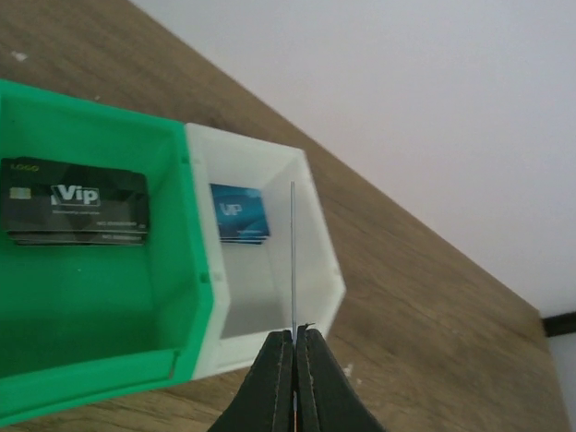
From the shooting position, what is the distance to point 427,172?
0.519 m

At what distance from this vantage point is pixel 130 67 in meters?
0.375

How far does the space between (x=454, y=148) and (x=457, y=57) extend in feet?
0.415

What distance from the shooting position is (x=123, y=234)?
0.905 feet

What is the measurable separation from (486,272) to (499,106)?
13.90 inches

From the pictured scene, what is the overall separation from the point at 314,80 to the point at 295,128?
7.4 centimetres

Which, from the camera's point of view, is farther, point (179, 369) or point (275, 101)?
point (275, 101)

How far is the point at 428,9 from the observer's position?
36.3 centimetres

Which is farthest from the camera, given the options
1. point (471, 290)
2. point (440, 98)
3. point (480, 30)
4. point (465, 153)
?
point (471, 290)

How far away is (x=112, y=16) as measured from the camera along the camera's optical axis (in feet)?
1.289

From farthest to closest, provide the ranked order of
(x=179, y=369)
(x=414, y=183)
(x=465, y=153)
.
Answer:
(x=414, y=183) > (x=465, y=153) > (x=179, y=369)

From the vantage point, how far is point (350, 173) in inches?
21.07

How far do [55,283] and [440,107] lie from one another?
0.436 metres

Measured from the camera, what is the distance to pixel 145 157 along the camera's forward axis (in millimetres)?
289

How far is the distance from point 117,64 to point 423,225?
1.601ft

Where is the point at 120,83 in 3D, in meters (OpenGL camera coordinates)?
(-0.166, 0.131, -0.359)

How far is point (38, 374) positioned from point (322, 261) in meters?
0.209

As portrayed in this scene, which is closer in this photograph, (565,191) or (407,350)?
(407,350)

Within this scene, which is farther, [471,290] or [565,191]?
[471,290]

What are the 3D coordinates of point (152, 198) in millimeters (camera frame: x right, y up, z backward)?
(-110, 14, -296)

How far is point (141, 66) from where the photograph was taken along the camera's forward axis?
1.263 feet

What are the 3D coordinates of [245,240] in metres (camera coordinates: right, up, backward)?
(-0.042, -0.024, -0.353)

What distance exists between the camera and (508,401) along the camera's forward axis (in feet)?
1.682
